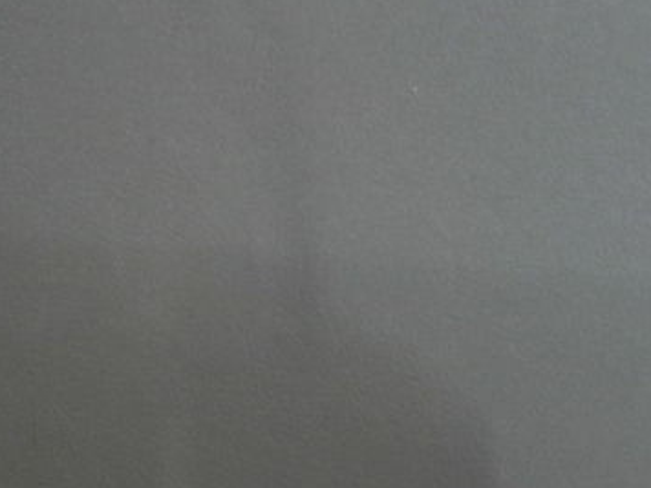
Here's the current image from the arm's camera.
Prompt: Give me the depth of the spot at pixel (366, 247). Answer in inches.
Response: around 6.5 inches

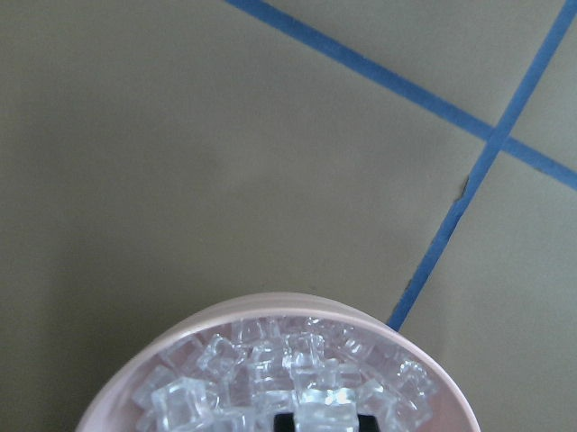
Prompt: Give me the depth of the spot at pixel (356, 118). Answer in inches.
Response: around 10.3 inches

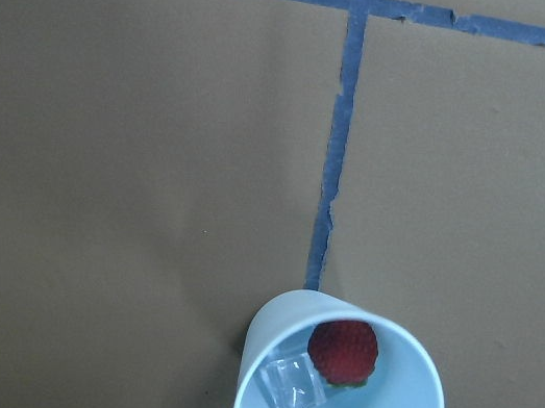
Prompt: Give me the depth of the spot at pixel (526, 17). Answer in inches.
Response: around 9.7 inches

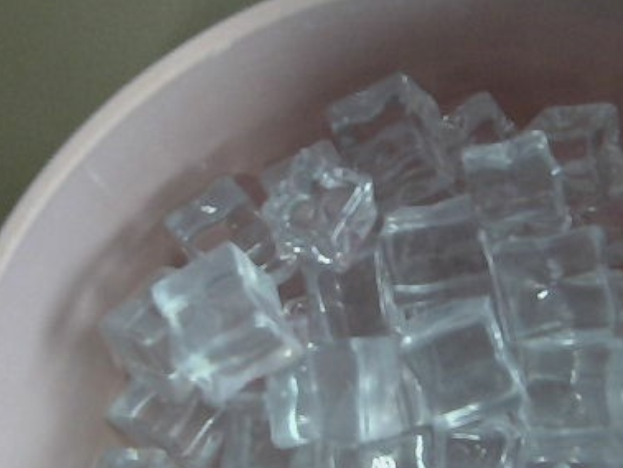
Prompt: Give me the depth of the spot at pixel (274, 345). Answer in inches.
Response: around 6.2 inches

